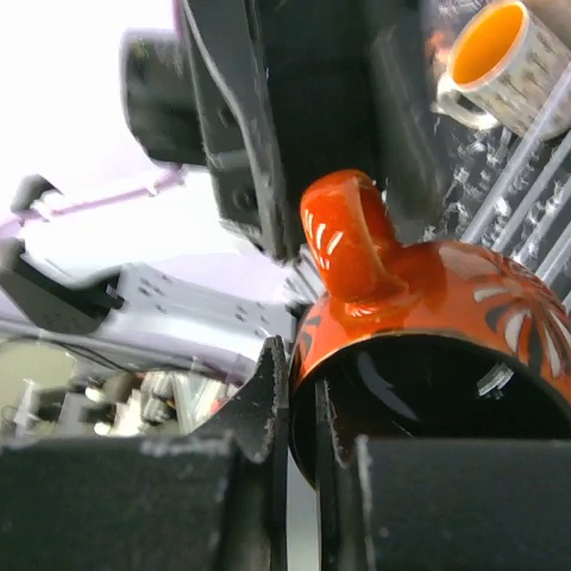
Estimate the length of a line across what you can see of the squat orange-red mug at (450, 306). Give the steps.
Physical span ≈ 7.0 cm
Edges: (300, 330), (551, 291)
Span in the image = √((551 − 300)² + (330 − 291)²) = 254 px
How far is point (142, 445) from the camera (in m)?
0.034
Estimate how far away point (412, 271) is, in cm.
10.7
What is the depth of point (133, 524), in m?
0.030
